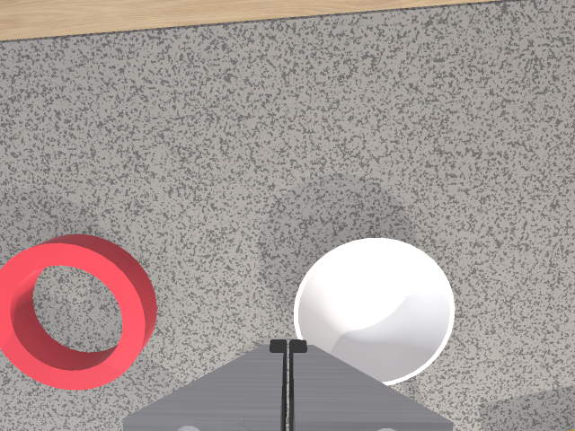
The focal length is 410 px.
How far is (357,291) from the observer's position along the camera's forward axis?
0.944ft

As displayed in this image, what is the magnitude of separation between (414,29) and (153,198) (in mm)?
202

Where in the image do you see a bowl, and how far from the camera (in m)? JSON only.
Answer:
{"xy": [376, 308], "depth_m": 0.290}

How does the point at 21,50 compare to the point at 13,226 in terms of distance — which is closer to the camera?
the point at 21,50

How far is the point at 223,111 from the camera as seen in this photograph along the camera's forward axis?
269mm

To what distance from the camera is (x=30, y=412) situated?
0.32 meters

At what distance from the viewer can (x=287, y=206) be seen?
281mm

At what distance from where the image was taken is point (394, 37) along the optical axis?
258 mm

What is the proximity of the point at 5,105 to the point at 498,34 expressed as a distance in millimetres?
320

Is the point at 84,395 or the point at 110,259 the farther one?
the point at 84,395

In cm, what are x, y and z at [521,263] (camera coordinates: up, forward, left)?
(-3.3, 28.5, -16.2)

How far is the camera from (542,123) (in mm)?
266

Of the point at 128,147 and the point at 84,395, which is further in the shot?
the point at 84,395

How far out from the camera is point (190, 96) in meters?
0.27

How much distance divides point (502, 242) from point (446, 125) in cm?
9.0

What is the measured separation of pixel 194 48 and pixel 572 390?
360 mm

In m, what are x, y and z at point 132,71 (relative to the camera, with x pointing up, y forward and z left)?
(0.093, 0.266, 0.100)

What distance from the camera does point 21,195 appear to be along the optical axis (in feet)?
0.93
